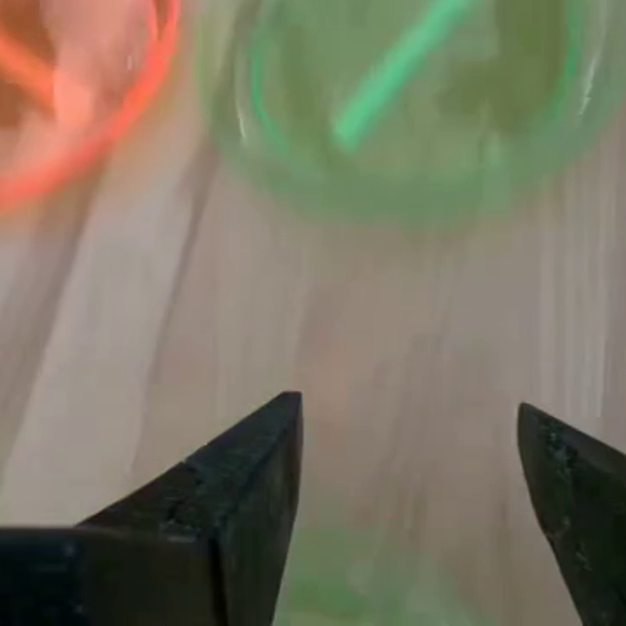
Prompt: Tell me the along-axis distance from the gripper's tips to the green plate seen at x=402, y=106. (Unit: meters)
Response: roughly 0.117 meters

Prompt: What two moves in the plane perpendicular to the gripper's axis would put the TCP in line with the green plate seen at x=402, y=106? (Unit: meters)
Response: right: 0.008 meters; up: 0.055 meters

